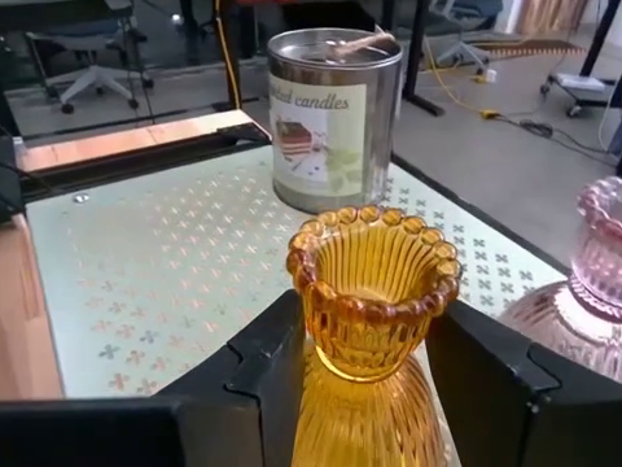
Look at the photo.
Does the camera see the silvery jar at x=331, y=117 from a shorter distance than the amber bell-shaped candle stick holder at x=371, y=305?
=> no
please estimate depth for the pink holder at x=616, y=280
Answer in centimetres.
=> Close to 11.8 centimetres.
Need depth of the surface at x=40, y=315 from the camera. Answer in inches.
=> Depth: 15.0 inches.
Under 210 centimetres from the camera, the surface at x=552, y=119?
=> no
